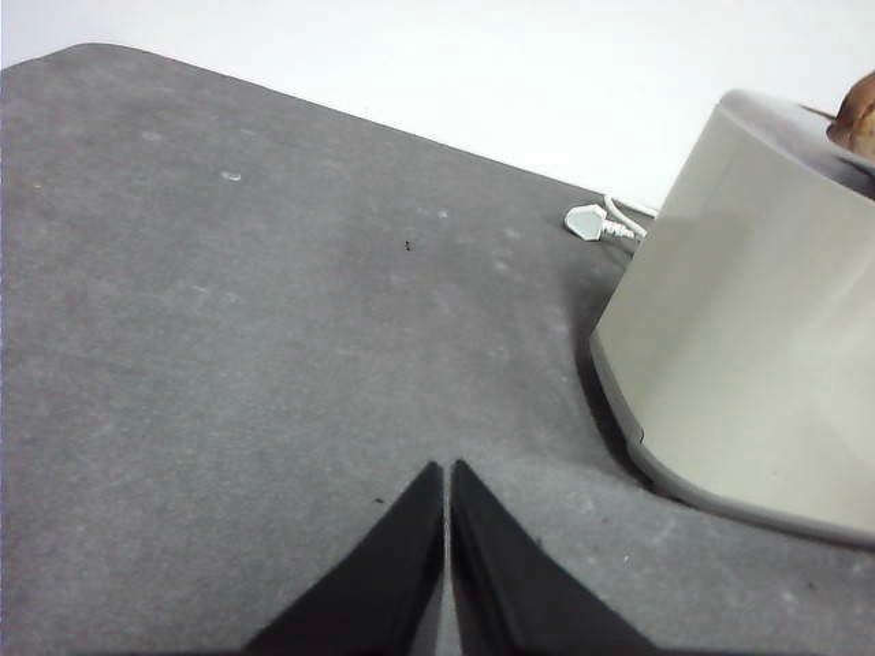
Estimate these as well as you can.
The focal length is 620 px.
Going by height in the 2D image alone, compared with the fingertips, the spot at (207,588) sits lower.
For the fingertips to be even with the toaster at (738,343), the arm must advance 15.2 centimeters.
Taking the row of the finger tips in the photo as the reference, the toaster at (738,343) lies above it.
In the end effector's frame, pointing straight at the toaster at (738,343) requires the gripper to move down.
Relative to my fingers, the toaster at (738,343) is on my right.
